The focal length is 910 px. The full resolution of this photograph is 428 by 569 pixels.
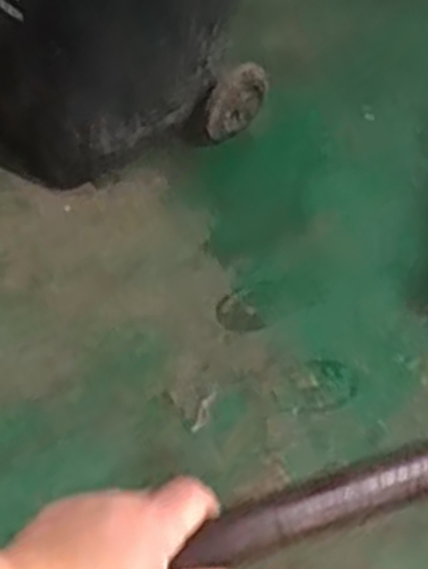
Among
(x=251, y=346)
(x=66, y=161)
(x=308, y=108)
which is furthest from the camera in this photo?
(x=308, y=108)

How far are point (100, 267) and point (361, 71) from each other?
881 mm

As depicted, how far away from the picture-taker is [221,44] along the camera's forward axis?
1883 millimetres

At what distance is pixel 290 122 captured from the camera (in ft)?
7.016

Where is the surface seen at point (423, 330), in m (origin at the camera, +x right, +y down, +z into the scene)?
(0.374, 0.076, 1.741)

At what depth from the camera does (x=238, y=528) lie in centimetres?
49.6

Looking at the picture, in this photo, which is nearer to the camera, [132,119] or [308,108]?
[132,119]

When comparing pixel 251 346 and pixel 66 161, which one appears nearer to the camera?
pixel 251 346

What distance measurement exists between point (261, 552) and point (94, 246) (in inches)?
55.48

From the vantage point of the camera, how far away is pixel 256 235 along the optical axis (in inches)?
76.24

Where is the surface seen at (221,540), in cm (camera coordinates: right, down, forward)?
(0.2, 12.7, 49.0)

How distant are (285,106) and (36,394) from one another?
3.126 feet

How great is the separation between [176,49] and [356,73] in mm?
639

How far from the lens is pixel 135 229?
1865mm

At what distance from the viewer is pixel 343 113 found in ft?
7.088

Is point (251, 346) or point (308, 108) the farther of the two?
point (308, 108)

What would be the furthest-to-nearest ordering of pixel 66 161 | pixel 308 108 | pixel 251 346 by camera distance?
pixel 308 108 > pixel 66 161 > pixel 251 346

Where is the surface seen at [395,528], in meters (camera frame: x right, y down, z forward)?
(0.273, 0.368, 1.533)

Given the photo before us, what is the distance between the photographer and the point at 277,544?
49.5 cm

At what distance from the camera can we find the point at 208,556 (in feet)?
1.589

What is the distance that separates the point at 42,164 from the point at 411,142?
33.67 inches

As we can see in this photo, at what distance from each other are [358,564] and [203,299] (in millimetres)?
533

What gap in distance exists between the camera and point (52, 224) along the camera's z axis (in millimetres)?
1882
